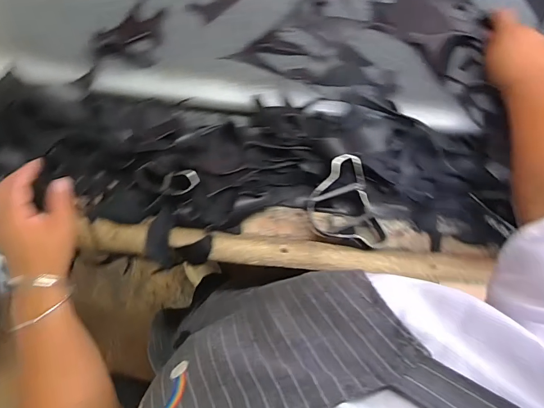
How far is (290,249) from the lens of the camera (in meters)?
0.494

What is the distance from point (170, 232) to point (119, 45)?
28.5 centimetres

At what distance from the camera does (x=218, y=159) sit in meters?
0.529

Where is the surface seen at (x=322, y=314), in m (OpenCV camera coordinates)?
(0.039, 0.085, 0.286)

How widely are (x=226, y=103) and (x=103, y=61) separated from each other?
189mm

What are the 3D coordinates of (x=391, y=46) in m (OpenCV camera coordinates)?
(0.177, -0.235, 0.558)

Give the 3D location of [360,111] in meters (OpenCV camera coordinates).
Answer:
(0.128, -0.135, 0.543)

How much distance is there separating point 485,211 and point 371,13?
33.5cm

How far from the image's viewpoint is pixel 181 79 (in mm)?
543

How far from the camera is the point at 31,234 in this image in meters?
0.376

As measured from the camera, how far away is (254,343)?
0.282 meters

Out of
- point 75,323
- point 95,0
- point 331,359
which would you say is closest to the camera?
point 331,359

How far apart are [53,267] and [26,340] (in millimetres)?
75

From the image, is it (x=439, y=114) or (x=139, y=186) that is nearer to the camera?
(x=139, y=186)

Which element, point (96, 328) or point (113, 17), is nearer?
point (113, 17)

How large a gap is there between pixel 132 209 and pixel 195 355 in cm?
26.6

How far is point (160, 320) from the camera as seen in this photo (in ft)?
2.408

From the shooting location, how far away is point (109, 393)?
387 millimetres

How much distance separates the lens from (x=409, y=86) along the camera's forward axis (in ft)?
1.877

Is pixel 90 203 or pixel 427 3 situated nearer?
pixel 90 203

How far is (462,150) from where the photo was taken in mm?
558

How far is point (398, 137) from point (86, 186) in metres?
0.468

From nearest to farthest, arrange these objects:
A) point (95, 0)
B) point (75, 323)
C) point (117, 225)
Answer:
point (75, 323)
point (117, 225)
point (95, 0)
